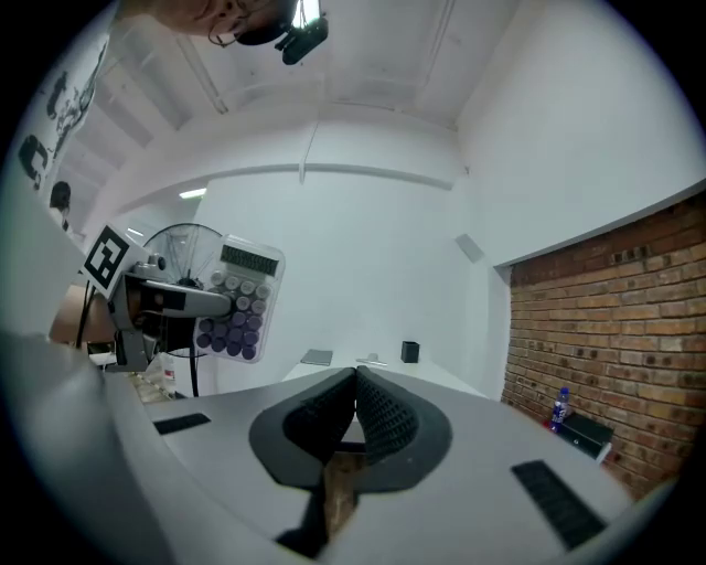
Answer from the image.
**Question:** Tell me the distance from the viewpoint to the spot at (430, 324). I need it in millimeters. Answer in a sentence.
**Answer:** That's 1164 mm.

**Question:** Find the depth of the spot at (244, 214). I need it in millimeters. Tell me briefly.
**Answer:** About 1297 mm from the camera.

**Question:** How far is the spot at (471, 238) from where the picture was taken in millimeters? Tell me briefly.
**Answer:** Somewhere near 1117 mm.

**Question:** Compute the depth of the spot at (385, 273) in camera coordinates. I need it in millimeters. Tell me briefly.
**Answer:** 1220 mm.

